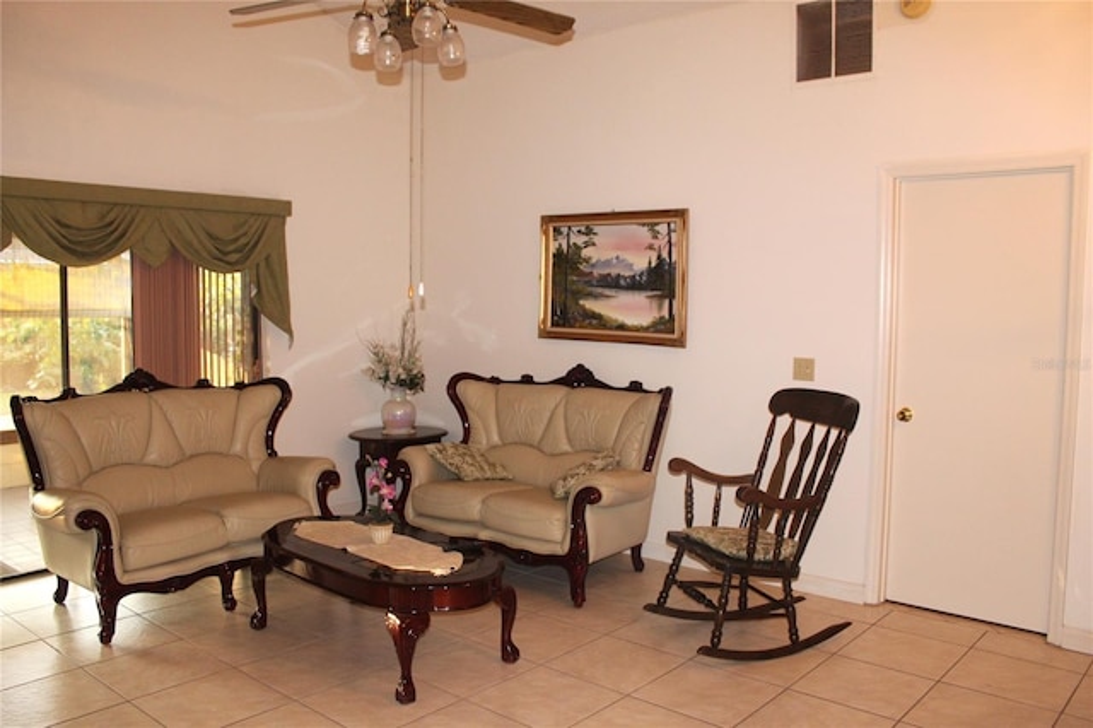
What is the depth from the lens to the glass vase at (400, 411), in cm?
608.6
